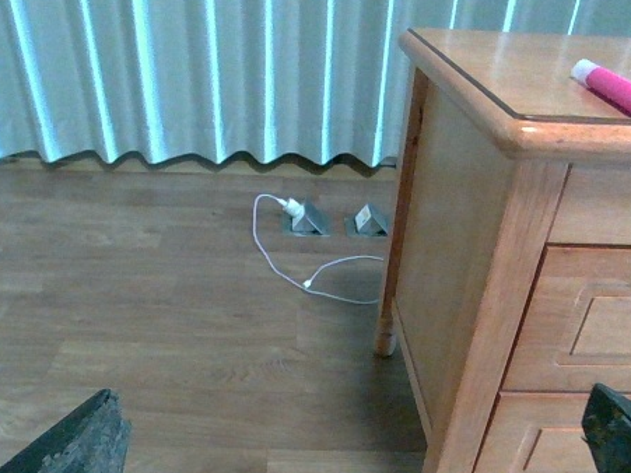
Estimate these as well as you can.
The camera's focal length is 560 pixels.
Are my fingertips within 57 centimetres of the marker @ [614, 90]?
1) No
2) Yes
2
